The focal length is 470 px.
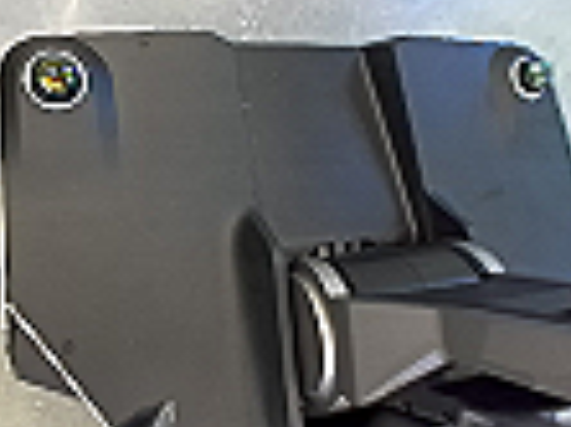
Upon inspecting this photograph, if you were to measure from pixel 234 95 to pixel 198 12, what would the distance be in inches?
14.91

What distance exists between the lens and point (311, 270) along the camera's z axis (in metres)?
0.38

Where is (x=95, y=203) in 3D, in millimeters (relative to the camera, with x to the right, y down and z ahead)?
(-172, -9, 406)

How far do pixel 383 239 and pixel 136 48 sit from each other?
0.33m

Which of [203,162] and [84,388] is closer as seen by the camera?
[84,388]

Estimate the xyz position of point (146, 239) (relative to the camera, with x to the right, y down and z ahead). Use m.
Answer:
(-0.126, 0.023, 0.412)

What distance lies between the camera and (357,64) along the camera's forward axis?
591 millimetres

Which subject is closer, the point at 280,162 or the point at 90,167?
the point at 90,167

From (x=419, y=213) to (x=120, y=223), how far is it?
1.060 ft

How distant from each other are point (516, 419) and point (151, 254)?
0.30 m

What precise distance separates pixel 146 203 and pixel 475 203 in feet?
1.20

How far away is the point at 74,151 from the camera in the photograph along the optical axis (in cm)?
40.6

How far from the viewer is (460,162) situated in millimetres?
558

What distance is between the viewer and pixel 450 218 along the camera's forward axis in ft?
1.74

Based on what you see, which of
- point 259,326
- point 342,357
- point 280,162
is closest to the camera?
point 342,357

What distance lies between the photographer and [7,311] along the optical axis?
1.212ft

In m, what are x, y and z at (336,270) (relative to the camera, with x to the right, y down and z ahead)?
(0.041, 0.046, 0.382)

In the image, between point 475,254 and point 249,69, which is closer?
point 475,254

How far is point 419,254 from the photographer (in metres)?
0.42

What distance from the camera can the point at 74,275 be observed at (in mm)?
390

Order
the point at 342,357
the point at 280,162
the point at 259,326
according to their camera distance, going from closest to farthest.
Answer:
the point at 342,357, the point at 259,326, the point at 280,162

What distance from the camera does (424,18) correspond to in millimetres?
937

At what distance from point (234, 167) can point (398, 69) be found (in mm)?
239
